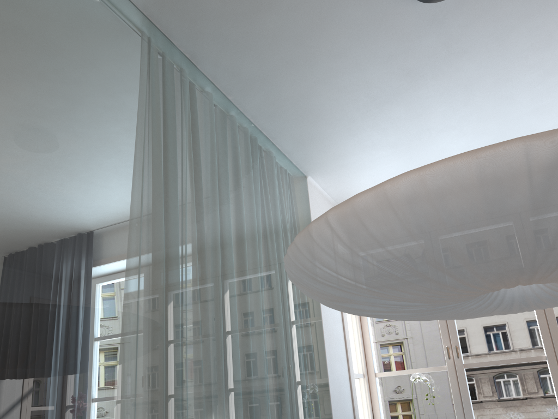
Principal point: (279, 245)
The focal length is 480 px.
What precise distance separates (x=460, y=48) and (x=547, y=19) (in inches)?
15.1

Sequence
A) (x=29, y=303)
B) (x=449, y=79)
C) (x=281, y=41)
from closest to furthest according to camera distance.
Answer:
(x=29, y=303) → (x=281, y=41) → (x=449, y=79)

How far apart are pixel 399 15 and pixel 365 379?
2.74 m

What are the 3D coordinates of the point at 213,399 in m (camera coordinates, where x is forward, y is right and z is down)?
(1.90, -0.26, 0.61)

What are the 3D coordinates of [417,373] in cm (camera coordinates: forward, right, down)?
(364, 104, 97)

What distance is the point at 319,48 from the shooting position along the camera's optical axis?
90.7 inches

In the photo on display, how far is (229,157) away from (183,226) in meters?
0.65

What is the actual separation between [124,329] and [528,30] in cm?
225

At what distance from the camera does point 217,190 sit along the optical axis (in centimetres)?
229

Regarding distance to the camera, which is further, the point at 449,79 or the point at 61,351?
the point at 449,79

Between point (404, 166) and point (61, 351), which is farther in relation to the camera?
point (404, 166)

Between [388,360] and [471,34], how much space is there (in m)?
61.3

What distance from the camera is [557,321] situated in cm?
5087

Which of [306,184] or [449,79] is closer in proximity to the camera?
[449,79]

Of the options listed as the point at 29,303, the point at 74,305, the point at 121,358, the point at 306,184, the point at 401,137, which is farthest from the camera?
the point at 306,184

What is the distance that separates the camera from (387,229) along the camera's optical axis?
3.64 ft

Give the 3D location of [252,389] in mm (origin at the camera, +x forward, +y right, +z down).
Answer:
(2198, -123, 656)

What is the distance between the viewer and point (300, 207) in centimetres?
332

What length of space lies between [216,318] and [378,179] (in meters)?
2.14

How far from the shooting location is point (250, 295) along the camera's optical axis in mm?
2378

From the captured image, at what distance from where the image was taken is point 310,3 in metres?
2.04

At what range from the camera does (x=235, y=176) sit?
249cm

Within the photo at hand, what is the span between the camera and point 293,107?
274 centimetres
